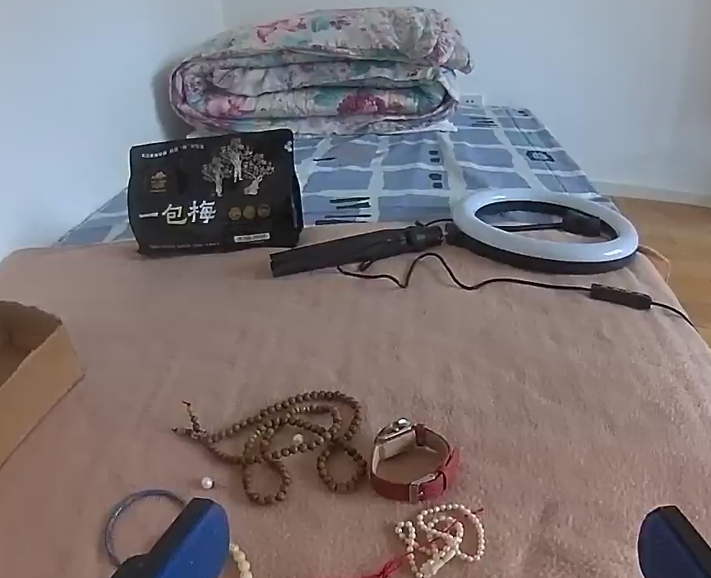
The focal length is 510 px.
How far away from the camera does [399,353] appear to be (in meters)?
0.450

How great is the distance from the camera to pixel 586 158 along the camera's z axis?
1629 millimetres

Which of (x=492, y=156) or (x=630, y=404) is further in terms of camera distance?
(x=492, y=156)

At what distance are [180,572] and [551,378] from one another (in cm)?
37.8

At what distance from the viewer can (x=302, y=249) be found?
59.3 cm

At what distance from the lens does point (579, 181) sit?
2.934 feet

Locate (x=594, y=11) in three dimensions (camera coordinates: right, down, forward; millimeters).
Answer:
(740, -957, 1362)

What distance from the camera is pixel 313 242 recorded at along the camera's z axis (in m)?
0.658

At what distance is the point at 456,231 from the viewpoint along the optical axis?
0.631 metres

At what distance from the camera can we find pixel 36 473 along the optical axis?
0.351 m

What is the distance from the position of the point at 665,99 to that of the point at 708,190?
0.415 meters

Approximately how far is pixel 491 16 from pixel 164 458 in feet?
5.221

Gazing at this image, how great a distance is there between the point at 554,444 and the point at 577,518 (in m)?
0.066

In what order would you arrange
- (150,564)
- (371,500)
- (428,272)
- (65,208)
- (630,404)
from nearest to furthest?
(150,564) < (371,500) < (630,404) < (428,272) < (65,208)

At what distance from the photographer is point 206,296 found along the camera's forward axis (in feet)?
1.860

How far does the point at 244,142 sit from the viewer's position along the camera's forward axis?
0.625 meters

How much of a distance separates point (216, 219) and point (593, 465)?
52.9 cm

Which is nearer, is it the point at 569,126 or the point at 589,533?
the point at 589,533

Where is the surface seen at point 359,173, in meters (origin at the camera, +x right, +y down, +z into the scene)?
(0.004, -0.223, 0.965)

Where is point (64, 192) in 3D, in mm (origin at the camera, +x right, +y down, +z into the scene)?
(-587, -208, 885)

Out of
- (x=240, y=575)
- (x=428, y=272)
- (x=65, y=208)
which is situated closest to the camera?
(x=240, y=575)

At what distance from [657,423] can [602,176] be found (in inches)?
61.07

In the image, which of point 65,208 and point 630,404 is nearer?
point 630,404
